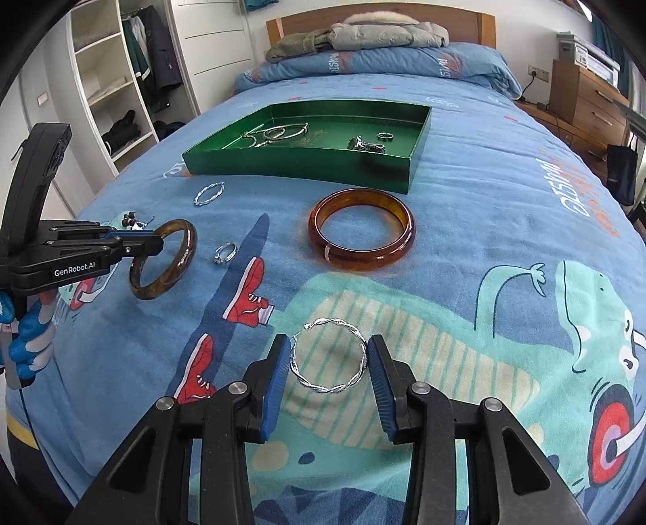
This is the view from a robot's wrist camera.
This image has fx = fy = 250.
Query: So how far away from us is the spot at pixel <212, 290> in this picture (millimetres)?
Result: 161mm
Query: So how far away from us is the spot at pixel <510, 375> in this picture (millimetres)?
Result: 96mm
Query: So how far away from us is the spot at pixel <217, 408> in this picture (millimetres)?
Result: 65mm
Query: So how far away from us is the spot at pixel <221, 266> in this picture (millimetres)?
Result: 173mm
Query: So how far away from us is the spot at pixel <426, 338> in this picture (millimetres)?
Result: 121mm
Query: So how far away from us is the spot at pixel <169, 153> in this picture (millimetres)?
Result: 443mm
